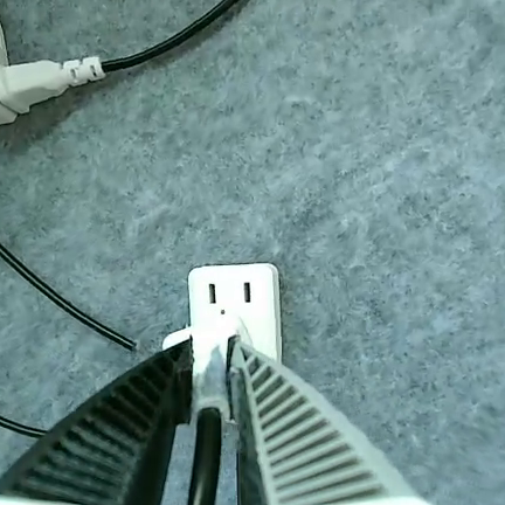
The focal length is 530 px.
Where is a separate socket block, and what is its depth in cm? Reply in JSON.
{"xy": [243, 291], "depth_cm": 18.0}
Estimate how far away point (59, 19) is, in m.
0.203
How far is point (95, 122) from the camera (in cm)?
20.3
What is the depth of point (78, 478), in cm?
8.4
